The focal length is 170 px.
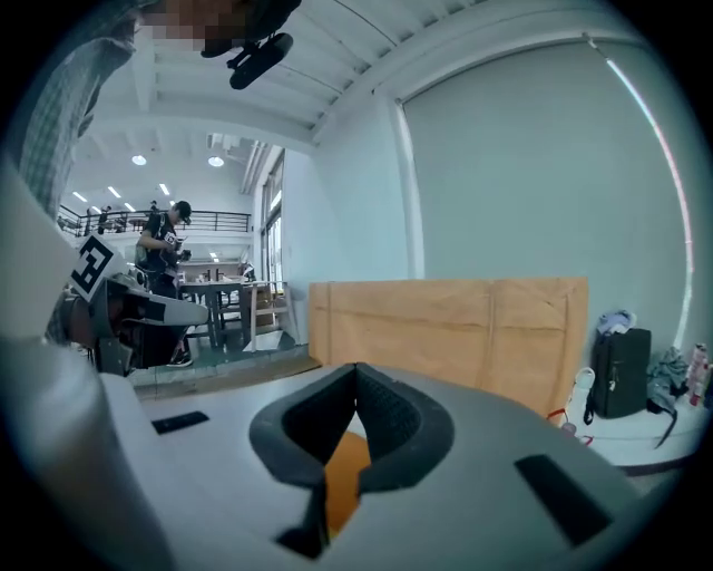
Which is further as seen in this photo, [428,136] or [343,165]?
[343,165]

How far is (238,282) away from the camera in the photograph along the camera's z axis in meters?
1.752

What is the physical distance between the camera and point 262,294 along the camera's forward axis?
260.8 centimetres

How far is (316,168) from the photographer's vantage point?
172.2cm

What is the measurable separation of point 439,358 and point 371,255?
77.2cm

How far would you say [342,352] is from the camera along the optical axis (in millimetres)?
1352

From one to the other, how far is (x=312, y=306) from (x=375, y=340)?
33.36 inches

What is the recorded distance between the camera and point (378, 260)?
3.702 feet

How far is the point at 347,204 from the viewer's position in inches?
53.18

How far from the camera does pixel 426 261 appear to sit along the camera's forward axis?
1.025 m

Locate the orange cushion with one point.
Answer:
(344, 481)

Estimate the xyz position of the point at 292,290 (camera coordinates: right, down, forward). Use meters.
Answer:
(-0.901, 0.111, 2.366)

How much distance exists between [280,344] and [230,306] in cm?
84.0

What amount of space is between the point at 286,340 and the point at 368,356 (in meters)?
1.227

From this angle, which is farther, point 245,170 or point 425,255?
point 245,170

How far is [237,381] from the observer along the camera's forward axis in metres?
1.128

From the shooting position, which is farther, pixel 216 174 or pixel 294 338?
pixel 216 174

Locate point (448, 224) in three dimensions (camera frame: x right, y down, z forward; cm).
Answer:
(56.0, -34.7, 89.8)
